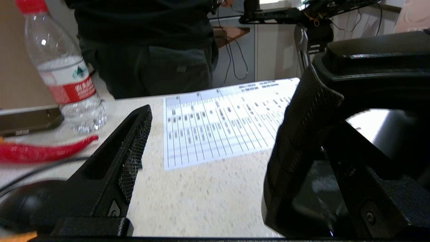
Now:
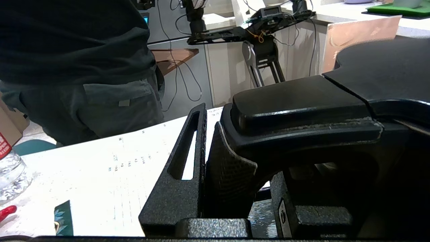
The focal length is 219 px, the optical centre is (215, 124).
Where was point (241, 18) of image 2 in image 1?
[298, 0]
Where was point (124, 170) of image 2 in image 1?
[182, 122]
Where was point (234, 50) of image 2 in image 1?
[284, 33]
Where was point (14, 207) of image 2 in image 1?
[97, 136]
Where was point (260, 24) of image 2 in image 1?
[319, 5]
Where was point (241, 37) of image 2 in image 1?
[295, 19]
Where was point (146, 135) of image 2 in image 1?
[201, 97]
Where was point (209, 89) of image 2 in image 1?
[254, 71]
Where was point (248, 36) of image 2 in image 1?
[302, 18]
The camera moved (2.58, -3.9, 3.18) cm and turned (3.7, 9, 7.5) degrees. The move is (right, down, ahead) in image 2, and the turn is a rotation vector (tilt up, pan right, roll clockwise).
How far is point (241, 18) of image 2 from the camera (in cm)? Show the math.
In image 1: (298, 0)
Lens distortion: small
Without the rotation = (298, 0) rotated by (-3.7, -9, -7.5) degrees = (244, 16)
Parallax in x = 244 - 241 = 3 px, too small to triangulate
Depth by eye ~ 123.7 cm
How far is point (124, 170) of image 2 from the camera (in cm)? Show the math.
In image 1: (182, 122)
Lens distortion: small
Without the rotation = (182, 122) rotated by (-3.7, -9, -7.5) degrees = (147, 143)
Parallax in y = 143 - 170 = -27 px
Pixels from centre = 143 - 124 = 19 px
Depth = (focal length * move down - pixels from centre * move ahead) / parallax = (219 * (-3.9) - 19 * 3.18) / (-27) = (-854.1 - 60.42) / (-27) = -914.52 / (-27) = 33.9 cm
